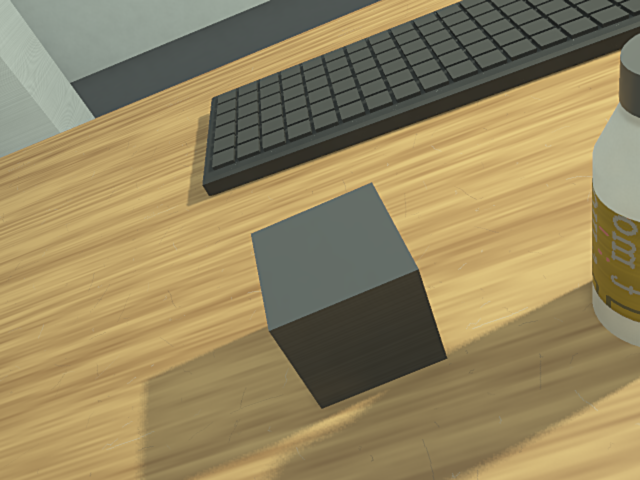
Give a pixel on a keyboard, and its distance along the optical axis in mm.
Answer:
(403, 80), 363 mm

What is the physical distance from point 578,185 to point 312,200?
5.86 inches

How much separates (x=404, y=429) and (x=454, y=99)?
0.219 meters

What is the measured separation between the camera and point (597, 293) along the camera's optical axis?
0.203 m

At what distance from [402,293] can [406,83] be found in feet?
0.692

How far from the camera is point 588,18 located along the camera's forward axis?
0.345 meters

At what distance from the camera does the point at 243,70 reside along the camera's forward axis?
20.29 inches

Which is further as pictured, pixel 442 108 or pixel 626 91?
pixel 442 108

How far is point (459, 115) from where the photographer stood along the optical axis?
1.122 feet

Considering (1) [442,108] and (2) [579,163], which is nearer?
(2) [579,163]

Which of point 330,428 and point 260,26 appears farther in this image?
point 260,26

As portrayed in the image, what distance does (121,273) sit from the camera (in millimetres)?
345

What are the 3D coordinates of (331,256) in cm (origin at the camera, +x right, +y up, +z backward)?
(0.4, -0.6, -20.5)

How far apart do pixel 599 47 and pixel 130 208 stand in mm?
337

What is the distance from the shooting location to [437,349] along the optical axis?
8.53 inches

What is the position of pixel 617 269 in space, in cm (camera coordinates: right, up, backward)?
(10.1, -1.0, -18.0)

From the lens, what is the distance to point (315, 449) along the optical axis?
0.214m

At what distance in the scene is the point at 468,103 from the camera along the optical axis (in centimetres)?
34.7
